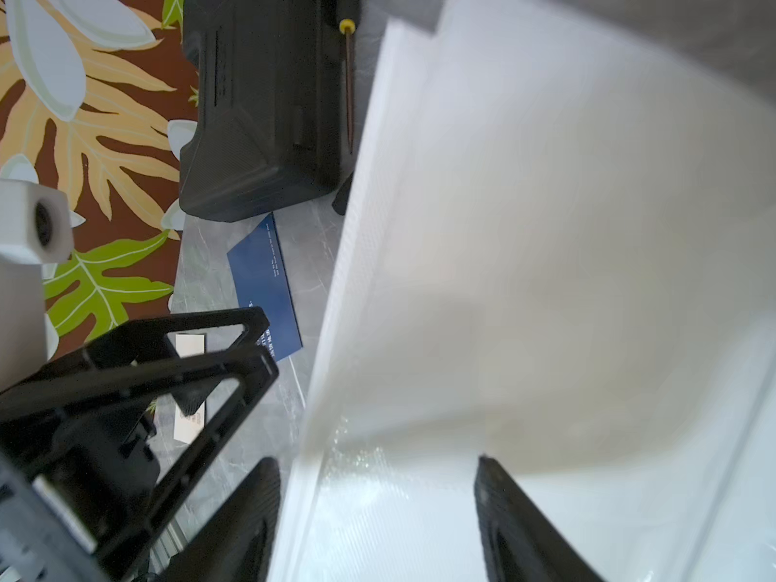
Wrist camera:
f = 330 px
Question: How big is the gap between the gripper tips and the screwdriver at column 346, row 27, in cm? Answer in JSON.
Answer: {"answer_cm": 31.8}

Question: To aim at the black plastic case at column 258, row 160, must I shift up or down in what my camera sees? Answer in JSON.
Answer: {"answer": "up"}

Question: Determine the axial distance between the fingertips and the black plastic case at column 258, row 160. Measure in cm. Answer in JSON.
Answer: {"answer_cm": 21.0}

Question: teleop check: sideways distance from claw to the black plastic case at column 258, row 160, in cm? Answer in JSON. Positive means right.
Answer: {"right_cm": -9.4}

